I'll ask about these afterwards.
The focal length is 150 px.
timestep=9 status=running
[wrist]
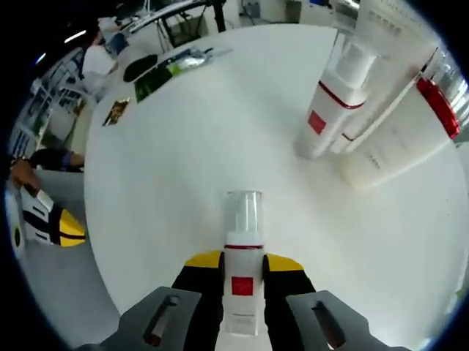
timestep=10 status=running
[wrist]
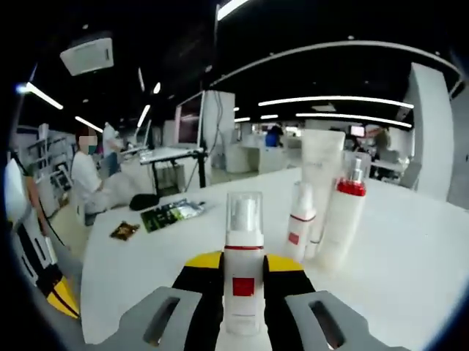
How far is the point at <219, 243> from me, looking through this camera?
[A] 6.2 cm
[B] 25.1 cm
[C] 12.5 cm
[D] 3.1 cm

B

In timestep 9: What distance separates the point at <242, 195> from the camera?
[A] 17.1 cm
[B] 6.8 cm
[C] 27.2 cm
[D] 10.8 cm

D

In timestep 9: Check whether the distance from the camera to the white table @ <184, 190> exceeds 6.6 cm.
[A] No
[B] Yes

B

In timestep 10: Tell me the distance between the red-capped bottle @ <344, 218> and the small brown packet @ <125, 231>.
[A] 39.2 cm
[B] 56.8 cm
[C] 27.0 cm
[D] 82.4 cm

A

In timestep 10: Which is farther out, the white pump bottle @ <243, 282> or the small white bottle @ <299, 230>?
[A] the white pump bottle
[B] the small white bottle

B

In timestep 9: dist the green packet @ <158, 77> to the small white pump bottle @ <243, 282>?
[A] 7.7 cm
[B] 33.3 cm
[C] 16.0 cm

B

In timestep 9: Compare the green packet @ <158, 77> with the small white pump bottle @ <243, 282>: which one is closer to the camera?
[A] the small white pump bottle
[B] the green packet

A

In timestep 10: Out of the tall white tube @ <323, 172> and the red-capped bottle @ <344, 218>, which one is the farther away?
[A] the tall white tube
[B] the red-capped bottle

A

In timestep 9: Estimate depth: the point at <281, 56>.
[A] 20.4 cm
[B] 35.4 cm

A

